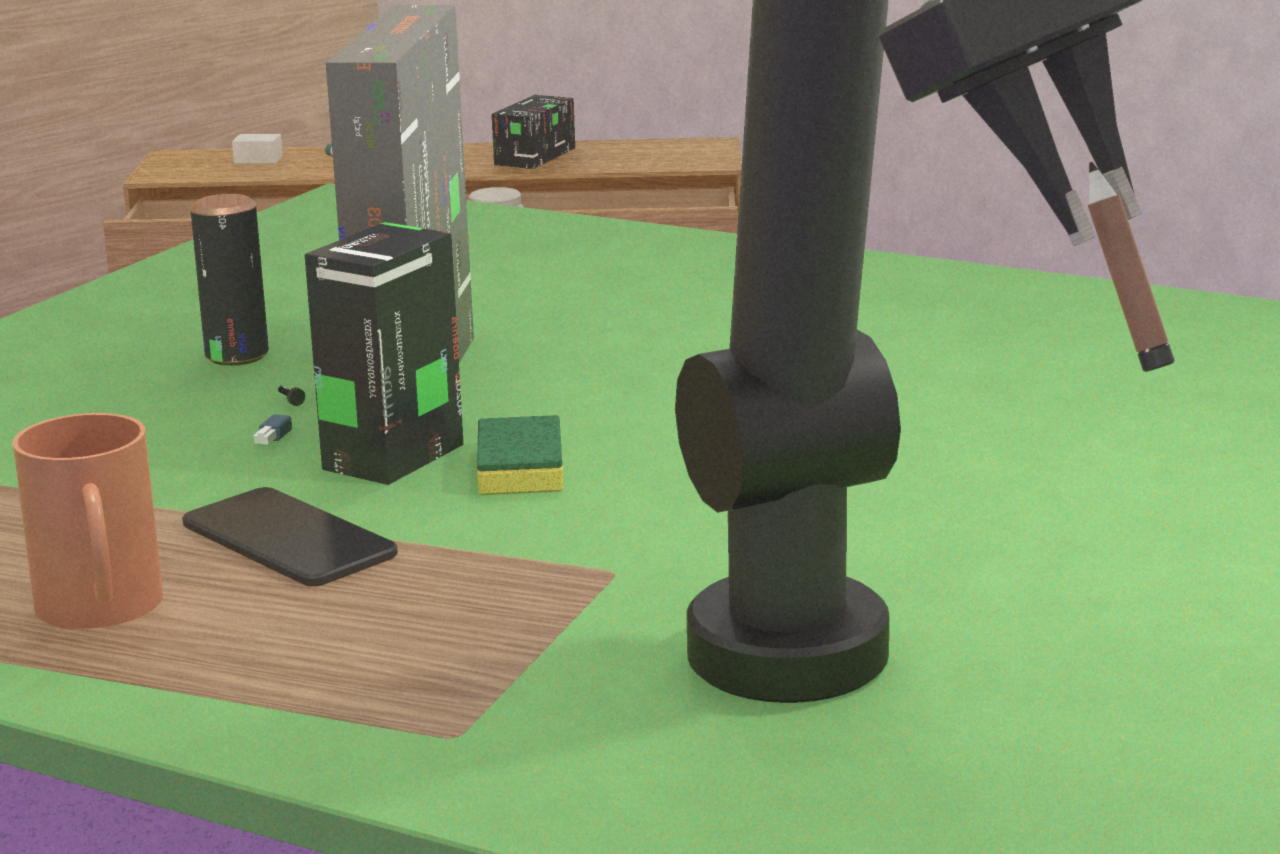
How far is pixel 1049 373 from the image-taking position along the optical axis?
1.897m

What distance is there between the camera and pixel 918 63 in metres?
1.011

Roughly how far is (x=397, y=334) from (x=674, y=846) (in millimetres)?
568

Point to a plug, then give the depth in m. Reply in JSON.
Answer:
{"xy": [273, 429], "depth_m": 1.801}

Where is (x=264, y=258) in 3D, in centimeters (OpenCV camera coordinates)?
(-35.5, -15.9, 225.8)

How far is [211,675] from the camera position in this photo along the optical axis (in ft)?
4.720

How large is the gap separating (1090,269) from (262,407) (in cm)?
246.1

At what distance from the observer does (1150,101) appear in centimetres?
389.9

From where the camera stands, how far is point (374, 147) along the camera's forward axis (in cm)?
174.4

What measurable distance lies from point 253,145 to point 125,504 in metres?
1.963

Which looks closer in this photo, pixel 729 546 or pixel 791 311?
pixel 791 311

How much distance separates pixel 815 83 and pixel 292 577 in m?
0.530

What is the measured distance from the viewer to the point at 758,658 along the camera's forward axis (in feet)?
4.508

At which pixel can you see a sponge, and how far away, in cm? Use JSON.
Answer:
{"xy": [519, 455], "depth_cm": 169.7}

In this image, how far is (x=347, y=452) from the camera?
1.727 meters

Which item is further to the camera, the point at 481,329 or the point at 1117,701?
the point at 481,329

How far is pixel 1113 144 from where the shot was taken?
3.440 feet

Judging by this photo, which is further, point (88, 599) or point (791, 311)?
point (88, 599)

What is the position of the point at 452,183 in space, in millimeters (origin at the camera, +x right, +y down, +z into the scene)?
(-151, -196, 1919)
